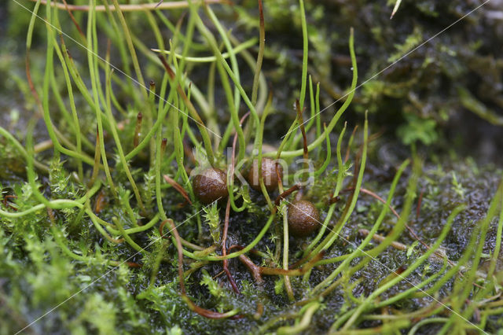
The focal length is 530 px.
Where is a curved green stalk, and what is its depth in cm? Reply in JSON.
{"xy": [337, 113], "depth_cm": 4.1}
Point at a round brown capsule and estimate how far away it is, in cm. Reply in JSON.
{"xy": [211, 185], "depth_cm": 4.2}
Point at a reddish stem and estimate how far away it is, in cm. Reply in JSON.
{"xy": [225, 248], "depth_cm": 4.3}
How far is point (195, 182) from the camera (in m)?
0.043
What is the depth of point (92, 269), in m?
0.039
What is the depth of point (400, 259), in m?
0.044
